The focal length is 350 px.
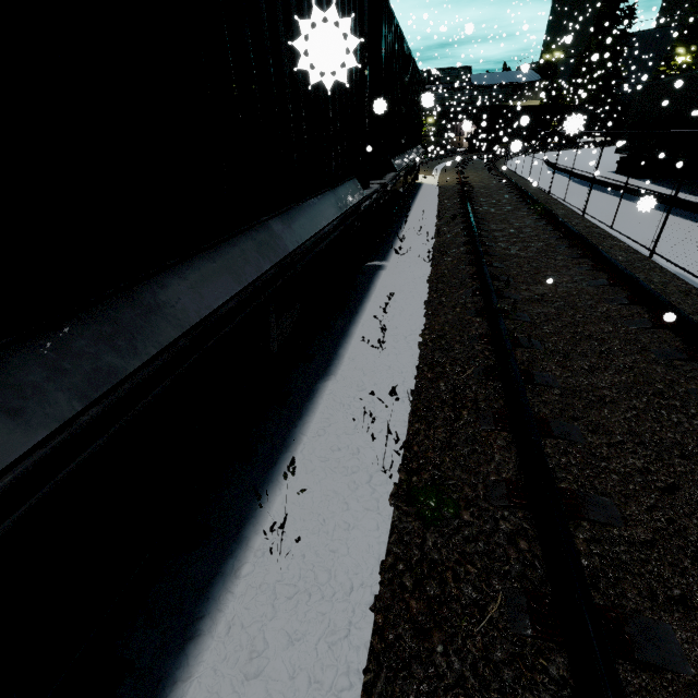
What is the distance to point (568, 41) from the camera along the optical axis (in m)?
5.10

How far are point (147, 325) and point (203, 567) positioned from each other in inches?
59.7

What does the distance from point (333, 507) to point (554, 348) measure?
124 inches

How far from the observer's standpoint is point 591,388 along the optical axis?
3.39 metres

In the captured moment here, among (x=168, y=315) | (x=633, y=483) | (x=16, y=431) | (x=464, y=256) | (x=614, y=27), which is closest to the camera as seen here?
(x=16, y=431)

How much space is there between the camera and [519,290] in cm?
548

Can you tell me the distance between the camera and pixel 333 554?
2.17 meters

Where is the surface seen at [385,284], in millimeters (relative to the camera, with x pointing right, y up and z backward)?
(614, 1090, -5863)

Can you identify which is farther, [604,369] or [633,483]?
[604,369]

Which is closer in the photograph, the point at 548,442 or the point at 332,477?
the point at 332,477

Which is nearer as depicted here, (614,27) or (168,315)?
(168,315)

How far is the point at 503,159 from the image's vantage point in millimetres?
29734

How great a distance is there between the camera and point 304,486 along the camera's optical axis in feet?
8.30

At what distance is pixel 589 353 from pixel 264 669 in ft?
13.4

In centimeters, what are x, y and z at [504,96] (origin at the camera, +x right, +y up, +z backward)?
(2232, 3626, -5012)

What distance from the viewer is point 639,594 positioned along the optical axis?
1889 mm

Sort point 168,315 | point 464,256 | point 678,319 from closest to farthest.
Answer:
1. point 168,315
2. point 678,319
3. point 464,256

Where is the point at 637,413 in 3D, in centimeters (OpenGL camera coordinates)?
(254, -57, -307)

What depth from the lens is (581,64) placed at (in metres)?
47.8

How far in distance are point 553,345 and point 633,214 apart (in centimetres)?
1154

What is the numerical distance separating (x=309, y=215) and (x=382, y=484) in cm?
231

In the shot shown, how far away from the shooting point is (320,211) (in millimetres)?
3281

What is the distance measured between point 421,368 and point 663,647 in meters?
2.64
